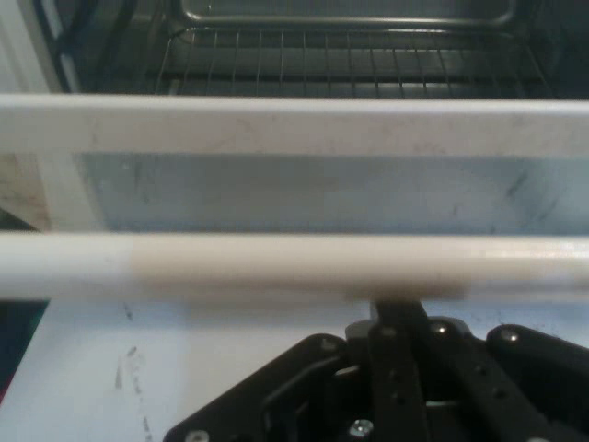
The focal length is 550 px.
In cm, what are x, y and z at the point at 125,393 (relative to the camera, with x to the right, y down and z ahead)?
(-11.7, 12.0, 38.7)

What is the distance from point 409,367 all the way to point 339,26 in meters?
0.615

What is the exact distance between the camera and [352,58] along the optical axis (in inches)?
24.96

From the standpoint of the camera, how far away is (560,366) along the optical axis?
0.124 m

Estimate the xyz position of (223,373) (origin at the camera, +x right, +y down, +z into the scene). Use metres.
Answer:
(-0.051, 0.109, 0.397)

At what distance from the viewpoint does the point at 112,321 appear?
424 millimetres

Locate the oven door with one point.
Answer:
[277, 123]

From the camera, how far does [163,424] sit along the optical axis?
37.4 centimetres

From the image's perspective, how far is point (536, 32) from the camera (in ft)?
2.022

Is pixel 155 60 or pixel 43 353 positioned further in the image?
pixel 155 60

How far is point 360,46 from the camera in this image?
25.56 inches

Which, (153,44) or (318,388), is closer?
(318,388)

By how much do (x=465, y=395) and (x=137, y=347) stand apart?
34.1 centimetres

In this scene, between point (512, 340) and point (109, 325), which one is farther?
point (109, 325)

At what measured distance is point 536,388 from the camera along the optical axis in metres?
0.131

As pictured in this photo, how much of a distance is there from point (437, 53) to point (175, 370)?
455 mm

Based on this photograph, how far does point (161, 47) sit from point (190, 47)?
0.117 ft

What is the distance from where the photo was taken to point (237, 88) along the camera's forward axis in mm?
594
